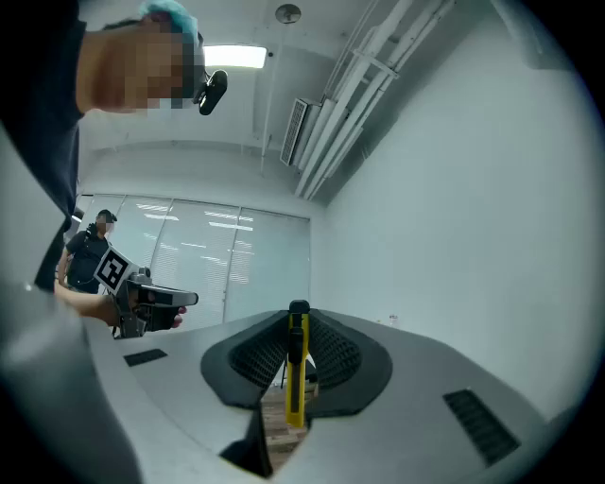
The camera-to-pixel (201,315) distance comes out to 1.43m.
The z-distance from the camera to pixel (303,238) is 2.18m.
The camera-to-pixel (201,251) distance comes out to 1.68m.
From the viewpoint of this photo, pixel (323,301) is 1.92m away.
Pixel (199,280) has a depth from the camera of 1.56m.
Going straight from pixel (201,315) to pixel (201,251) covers 0.82m.
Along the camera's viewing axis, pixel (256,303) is 1.69m out.
